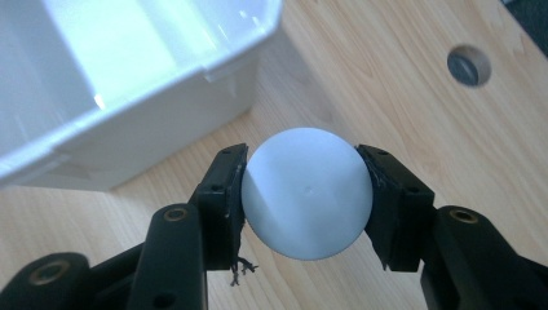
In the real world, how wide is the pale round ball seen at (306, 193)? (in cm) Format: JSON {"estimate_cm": 3.9}
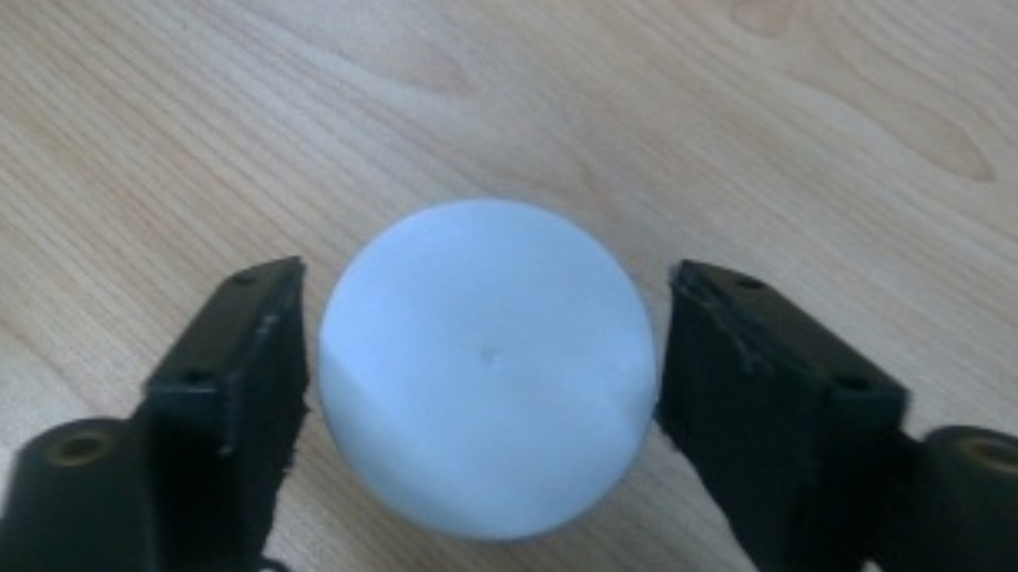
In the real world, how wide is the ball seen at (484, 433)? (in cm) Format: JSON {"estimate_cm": 3.4}
